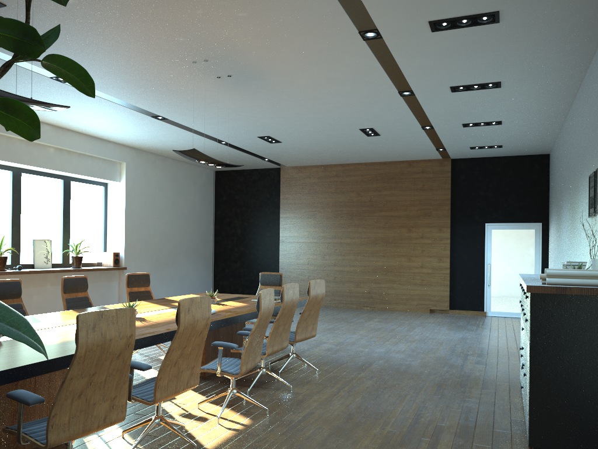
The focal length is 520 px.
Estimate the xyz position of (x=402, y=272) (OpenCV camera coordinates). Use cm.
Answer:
(253, 60, 1272)

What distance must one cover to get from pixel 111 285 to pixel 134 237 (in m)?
1.18

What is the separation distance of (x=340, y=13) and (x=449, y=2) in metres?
0.99

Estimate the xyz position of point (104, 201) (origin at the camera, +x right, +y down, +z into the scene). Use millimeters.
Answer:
(-4308, -1042, 11479)

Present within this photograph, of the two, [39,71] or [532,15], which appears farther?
[39,71]

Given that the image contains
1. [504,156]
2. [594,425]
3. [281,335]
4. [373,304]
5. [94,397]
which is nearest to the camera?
[94,397]

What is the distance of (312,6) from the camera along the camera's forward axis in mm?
4750

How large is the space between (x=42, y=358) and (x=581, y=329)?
144 inches

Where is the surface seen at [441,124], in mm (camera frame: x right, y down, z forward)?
(2491, -2174, 9064)

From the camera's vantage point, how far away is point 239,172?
1453 centimetres

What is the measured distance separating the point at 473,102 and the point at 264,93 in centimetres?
311

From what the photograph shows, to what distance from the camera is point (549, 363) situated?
3835 millimetres

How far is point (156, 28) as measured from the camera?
17.4 feet

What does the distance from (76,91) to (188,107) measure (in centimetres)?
164

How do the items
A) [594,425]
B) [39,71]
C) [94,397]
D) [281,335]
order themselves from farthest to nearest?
[39,71], [281,335], [594,425], [94,397]

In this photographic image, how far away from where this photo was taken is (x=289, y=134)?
1000 cm

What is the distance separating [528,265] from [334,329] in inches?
202

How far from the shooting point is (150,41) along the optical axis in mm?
5621

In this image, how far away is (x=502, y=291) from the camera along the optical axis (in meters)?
12.0

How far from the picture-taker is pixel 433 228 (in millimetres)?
12452

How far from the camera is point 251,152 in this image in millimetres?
12007

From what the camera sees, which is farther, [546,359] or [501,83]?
[501,83]

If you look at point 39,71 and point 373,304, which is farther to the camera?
point 373,304
